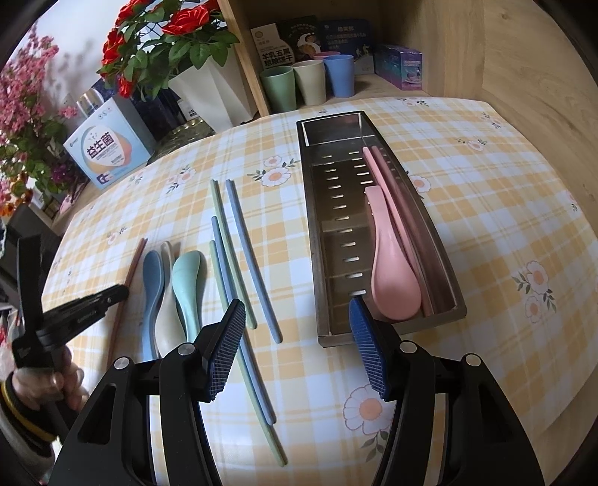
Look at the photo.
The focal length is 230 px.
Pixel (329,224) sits 22.4 centimeters from the camera.
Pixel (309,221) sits 17.9 centimeters from the camera.
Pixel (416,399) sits 5.1 centimeters from the camera.
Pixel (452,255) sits 17.6 centimeters from the camera.
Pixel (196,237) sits 25.9 centimeters from the camera.
